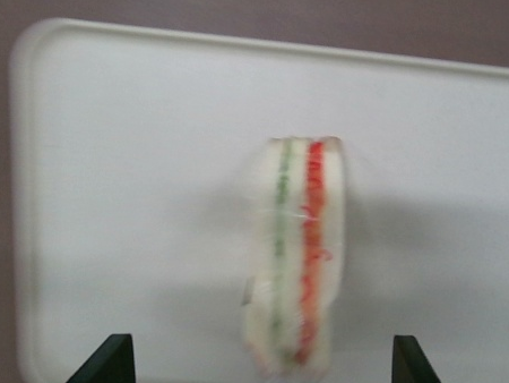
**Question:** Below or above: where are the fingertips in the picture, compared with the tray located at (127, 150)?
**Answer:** The fingertips appear below the tray located at (127, 150) in the picture.

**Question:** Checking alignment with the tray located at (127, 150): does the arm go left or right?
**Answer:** To center on the tray located at (127, 150), the arm must translate left.

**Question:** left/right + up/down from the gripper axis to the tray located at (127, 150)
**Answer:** The alignment correction needed for the tray located at (127, 150) in the gripper frame is 10.3 cm to the left and 6.4 cm up.

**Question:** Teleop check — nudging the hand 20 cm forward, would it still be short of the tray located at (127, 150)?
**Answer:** Nope.

